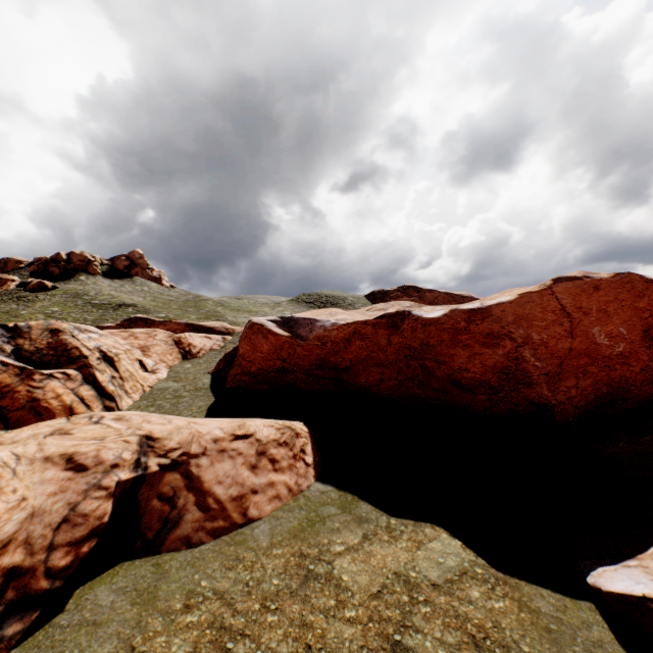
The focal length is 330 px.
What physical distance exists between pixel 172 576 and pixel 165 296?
62.5m

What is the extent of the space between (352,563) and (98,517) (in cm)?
804

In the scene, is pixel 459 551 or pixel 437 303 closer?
pixel 459 551

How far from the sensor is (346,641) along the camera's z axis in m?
8.41

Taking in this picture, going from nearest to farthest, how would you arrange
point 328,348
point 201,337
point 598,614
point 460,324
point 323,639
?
1. point 323,639
2. point 598,614
3. point 460,324
4. point 328,348
5. point 201,337

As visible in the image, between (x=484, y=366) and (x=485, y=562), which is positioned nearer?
(x=485, y=562)

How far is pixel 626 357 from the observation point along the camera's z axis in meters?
18.2

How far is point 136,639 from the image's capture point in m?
8.20

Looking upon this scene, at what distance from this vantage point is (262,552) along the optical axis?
36.1 feet

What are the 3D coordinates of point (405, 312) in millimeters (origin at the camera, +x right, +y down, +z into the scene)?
(4832, -842, 19953)

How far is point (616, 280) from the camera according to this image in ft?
60.1

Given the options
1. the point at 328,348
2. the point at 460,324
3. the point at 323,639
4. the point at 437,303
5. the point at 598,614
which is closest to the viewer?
the point at 323,639

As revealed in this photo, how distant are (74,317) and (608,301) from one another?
5679 centimetres

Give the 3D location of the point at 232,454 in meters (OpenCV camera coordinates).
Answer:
(-3.97, 5.39, 13.73)

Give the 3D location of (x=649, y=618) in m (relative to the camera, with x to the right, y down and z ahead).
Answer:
(8.11, 7.34, 8.20)

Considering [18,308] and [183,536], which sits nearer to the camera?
[183,536]

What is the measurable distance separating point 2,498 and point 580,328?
25021 mm

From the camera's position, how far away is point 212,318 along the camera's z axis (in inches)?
1960

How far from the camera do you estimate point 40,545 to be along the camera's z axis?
8859 millimetres

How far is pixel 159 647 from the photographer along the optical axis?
26.5ft

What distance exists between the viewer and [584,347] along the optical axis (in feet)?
59.2

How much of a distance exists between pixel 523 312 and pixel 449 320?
3.84m

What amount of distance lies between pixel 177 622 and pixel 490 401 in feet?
59.7
